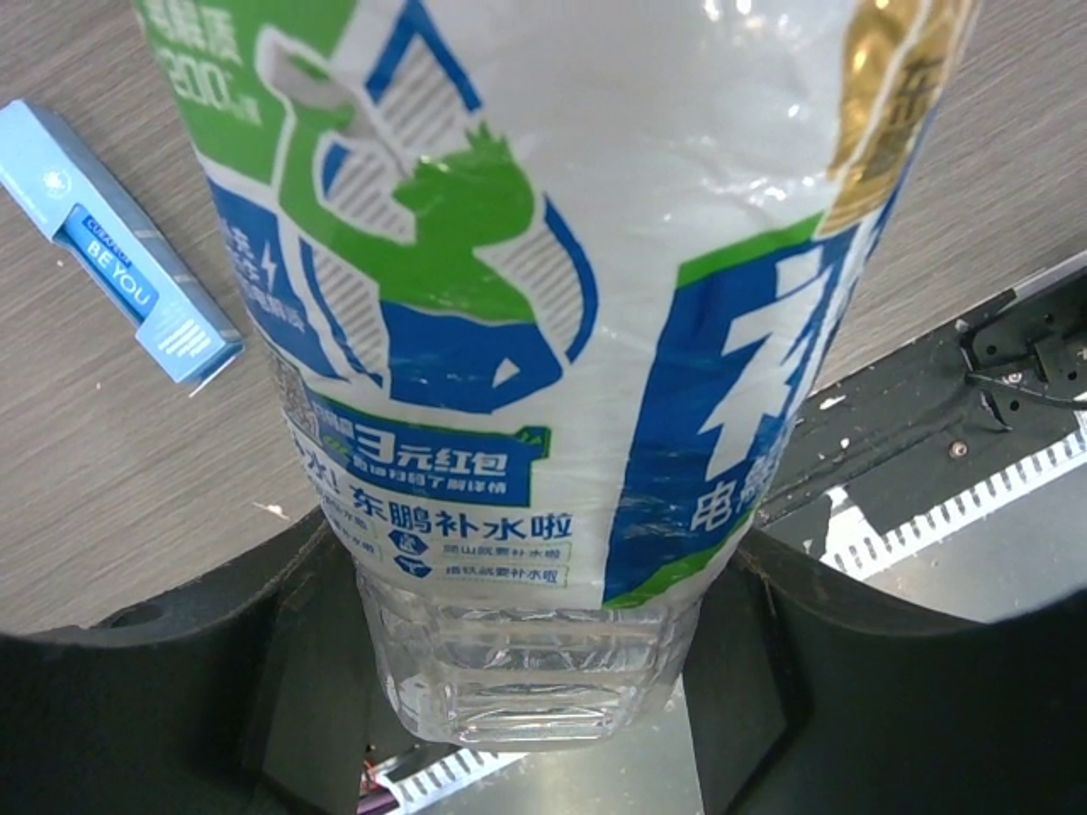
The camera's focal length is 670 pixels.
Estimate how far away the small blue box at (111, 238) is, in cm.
36.9
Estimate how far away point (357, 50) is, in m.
0.04
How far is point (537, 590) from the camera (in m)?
0.08
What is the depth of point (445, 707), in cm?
11.8
